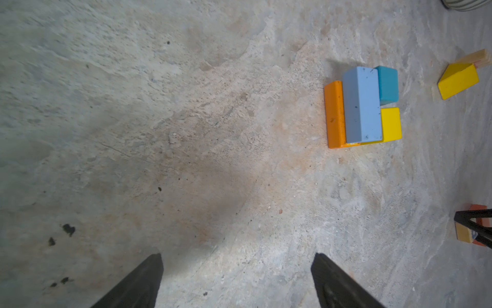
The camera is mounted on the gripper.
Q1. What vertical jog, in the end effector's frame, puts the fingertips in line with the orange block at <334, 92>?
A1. Up 7.1 cm

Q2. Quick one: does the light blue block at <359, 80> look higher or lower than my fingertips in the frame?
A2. Higher

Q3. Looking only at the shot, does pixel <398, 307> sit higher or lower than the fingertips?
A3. Lower

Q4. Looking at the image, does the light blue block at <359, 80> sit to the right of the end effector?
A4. Yes

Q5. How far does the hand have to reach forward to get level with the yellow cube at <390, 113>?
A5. 10.5 cm

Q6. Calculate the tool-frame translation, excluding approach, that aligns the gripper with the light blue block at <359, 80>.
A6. Right 10.8 cm / up 8.1 cm

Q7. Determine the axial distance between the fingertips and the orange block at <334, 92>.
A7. 11.0 cm

